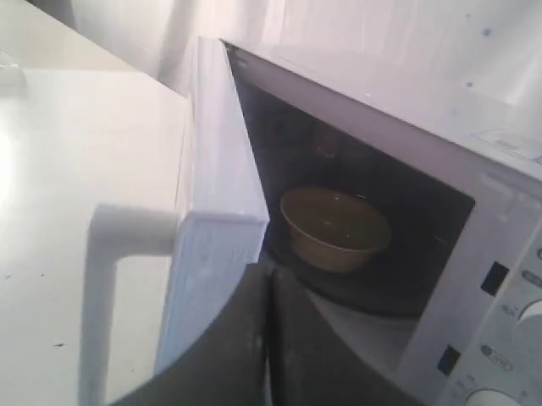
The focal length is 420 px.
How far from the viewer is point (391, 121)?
0.28 m

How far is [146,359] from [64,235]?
0.21m

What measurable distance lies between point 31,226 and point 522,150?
0.52m

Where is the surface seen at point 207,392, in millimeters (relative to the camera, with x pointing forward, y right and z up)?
(61, -9, -30)

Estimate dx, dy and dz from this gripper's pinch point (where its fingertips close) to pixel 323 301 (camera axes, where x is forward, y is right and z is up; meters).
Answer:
(0.265, 0.050, -0.074)

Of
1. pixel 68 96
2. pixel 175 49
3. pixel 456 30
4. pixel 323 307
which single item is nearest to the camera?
pixel 323 307

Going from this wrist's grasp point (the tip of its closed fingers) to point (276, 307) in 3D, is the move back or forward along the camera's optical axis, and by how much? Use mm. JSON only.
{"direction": "back", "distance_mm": 27}

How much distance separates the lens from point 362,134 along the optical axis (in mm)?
303

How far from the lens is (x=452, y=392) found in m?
0.28

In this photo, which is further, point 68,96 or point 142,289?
point 68,96

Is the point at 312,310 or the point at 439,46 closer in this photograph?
the point at 312,310

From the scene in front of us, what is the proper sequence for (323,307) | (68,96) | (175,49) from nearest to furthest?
1. (323,307)
2. (68,96)
3. (175,49)

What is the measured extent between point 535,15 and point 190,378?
700mm

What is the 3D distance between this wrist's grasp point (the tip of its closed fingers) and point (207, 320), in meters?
0.03

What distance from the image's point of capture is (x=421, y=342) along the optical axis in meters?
0.28

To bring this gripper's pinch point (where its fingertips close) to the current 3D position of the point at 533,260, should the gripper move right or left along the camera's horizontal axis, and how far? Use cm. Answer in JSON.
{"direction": "right", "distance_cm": 14.6}

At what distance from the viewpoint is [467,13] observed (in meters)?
0.65

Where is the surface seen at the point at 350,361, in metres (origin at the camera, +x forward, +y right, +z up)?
(0.072, 0.014, -0.030)

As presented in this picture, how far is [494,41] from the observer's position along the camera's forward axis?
2.066 feet

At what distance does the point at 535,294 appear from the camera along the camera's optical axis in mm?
233

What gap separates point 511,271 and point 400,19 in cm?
60.3

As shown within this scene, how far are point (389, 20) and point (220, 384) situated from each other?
2.591 ft

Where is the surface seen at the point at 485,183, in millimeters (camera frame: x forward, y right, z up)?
(244, 125, 1)

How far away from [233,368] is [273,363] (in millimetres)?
30

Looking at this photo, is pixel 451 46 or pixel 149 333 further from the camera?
pixel 451 46

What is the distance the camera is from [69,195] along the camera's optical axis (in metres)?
0.58

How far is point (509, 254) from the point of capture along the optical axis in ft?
0.79
